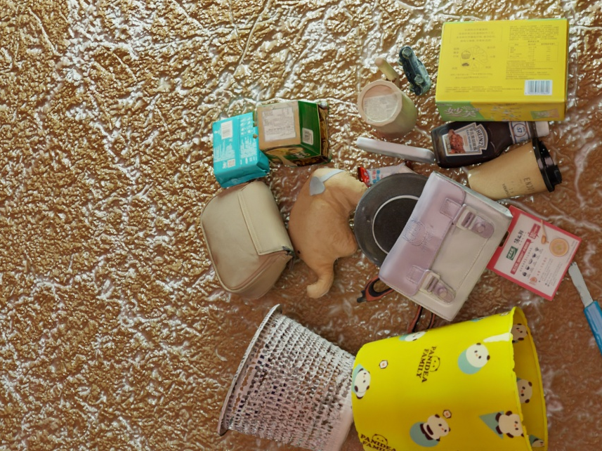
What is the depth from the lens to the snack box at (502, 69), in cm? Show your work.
Opposite edges: (437, 69), (567, 69)
Actual span across the view ≈ 21.4 cm
Apparent span = 567 − 437 = 130 px
Focal length ≈ 640 px
Distance = focal length × actual span / apparent span = 640 × 21.4 / 130 = 105.4 cm
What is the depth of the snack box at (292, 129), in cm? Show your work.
Opposite edges: (258, 133), (327, 133)
Actual span across the view ≈ 12.4 cm
Apparent span = 327 − 258 = 69 px
Distance = focal length × actual span / apparent span = 640 × 12.4 / 69 = 115.0 cm
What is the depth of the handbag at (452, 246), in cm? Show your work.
Opposite edges: (474, 191), (414, 302)
Actual span across the view ≈ 20.1 cm
Apparent span = √((474 − 414)² + (302 − 191)²) = 126 px
Distance = focal length × actual span / apparent span = 640 × 20.1 / 126 = 102.1 cm
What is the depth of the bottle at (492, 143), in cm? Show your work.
Opposite edges: (432, 146), (549, 130)
Actual span across the view ≈ 19.9 cm
Apparent span = √((549 − 432)² + (146 − 130)²) = 118 px
Distance = focal length × actual span / apparent span = 640 × 19.9 / 118 = 107.9 cm
